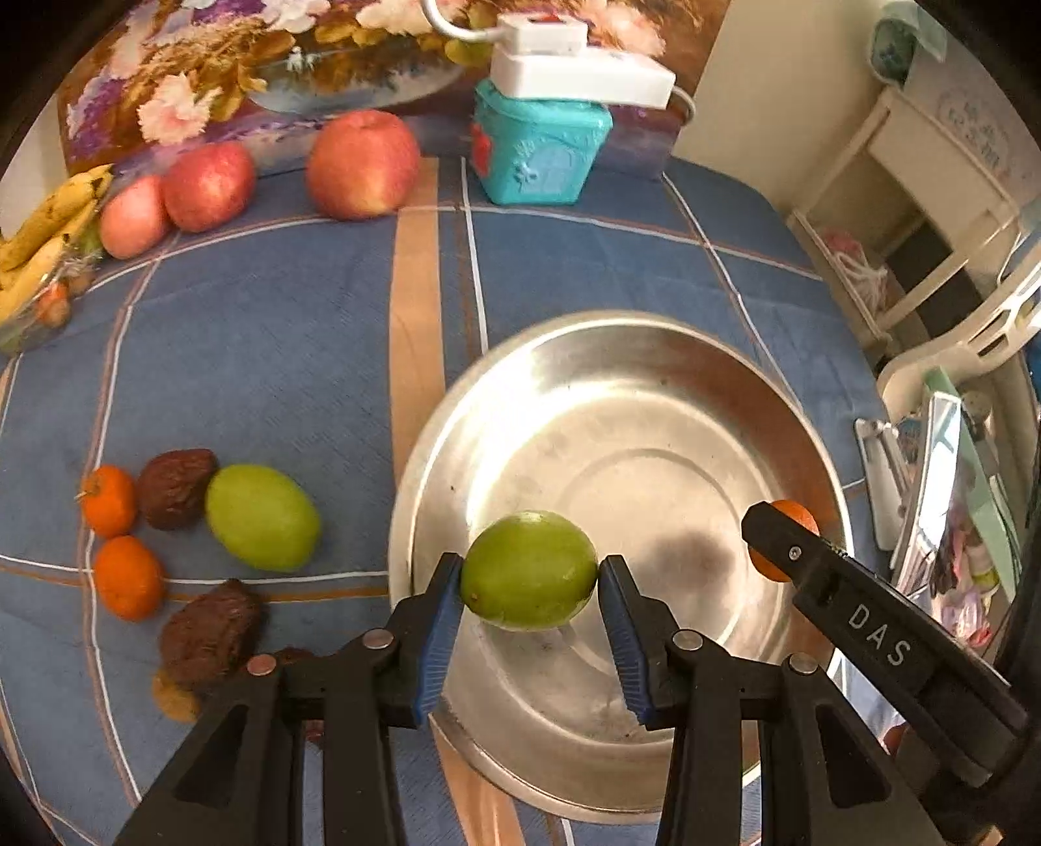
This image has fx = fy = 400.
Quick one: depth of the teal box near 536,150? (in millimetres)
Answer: Somewhere near 197 millimetres.
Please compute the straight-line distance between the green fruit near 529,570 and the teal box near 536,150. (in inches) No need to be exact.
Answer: It comes to 10 inches.
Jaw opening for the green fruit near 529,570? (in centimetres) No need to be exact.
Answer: Looks like 4 centimetres.
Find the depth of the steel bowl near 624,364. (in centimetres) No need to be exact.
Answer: The depth is 19 centimetres.
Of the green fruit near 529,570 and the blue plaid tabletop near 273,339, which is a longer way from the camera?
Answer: It's the blue plaid tabletop.
